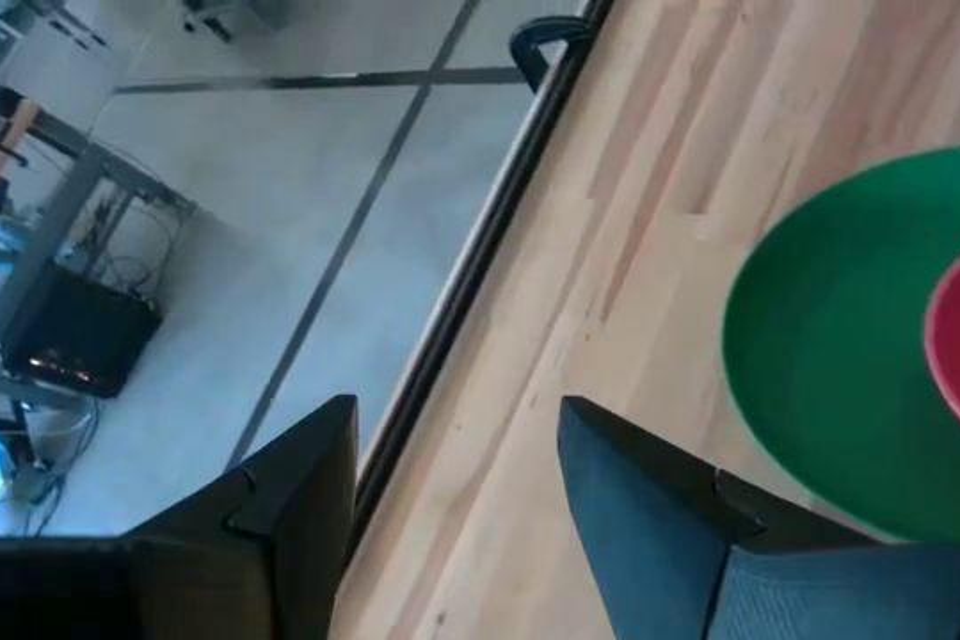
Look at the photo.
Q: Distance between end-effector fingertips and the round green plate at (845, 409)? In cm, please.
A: 37.8 cm
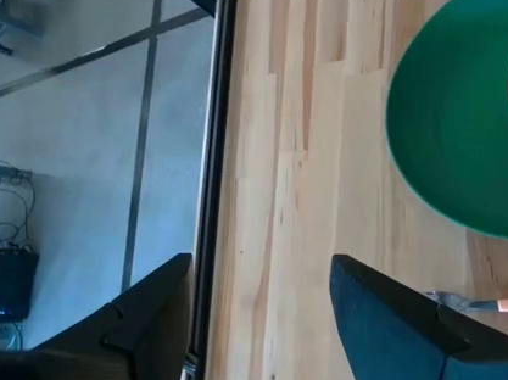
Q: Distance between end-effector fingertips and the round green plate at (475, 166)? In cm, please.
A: 35.4 cm
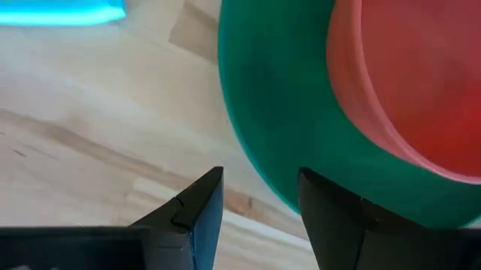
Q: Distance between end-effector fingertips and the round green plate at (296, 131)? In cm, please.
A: 7.5 cm
